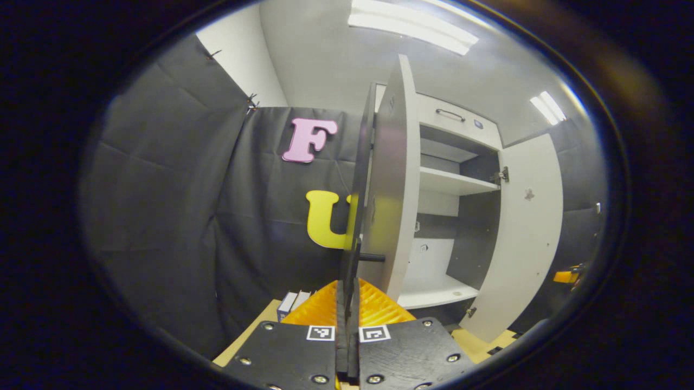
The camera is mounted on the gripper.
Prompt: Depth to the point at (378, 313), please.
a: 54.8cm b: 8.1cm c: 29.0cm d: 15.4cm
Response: b: 8.1cm

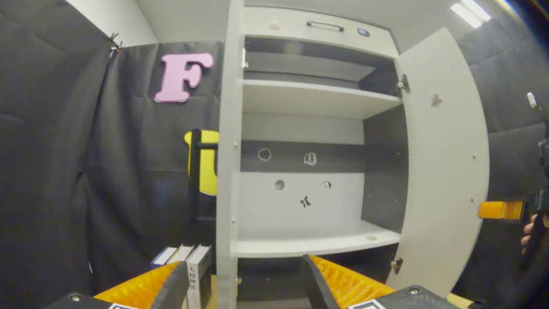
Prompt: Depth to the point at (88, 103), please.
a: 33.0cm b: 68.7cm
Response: b: 68.7cm

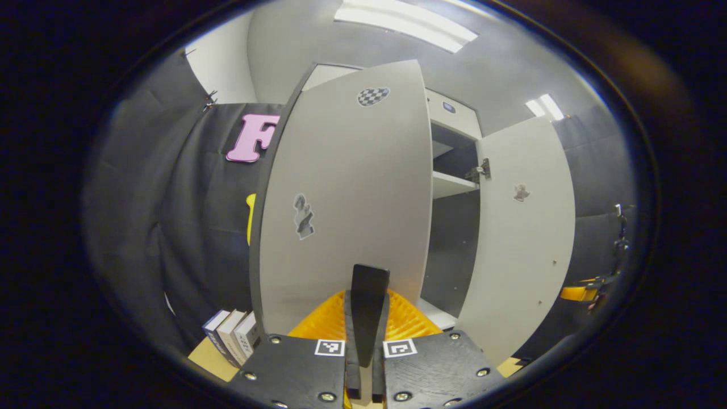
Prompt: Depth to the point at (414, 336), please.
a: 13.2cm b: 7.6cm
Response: b: 7.6cm

